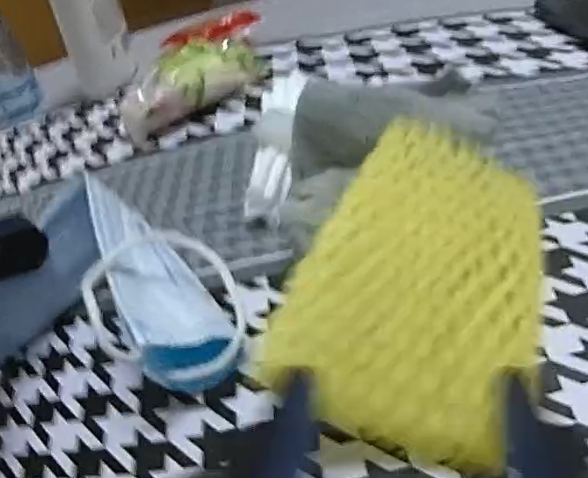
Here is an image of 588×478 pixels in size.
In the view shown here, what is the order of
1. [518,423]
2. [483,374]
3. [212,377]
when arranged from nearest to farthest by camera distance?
[518,423]
[483,374]
[212,377]

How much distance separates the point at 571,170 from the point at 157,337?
0.181 metres

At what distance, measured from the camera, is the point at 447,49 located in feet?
1.086

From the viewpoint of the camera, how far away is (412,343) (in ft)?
0.468

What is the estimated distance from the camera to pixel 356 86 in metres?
0.221

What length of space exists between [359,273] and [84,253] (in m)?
0.113

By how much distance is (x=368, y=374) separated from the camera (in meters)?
0.137

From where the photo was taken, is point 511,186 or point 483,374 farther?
point 511,186

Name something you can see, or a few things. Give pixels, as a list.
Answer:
- yellow foam net (414, 278)

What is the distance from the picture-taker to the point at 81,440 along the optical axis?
0.555 feet

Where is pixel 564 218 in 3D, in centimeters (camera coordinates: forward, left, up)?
(19.1, -10.5, 0.8)

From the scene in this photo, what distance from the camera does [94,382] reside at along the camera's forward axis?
7.39 inches

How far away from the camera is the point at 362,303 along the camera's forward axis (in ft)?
0.495

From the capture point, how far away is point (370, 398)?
13.3 cm

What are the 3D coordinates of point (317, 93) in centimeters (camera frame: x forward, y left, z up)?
(22.0, -0.9, 6.0)

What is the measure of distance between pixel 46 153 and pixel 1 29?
152 millimetres

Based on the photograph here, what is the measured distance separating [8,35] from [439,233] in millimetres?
427

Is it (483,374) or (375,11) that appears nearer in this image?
(483,374)
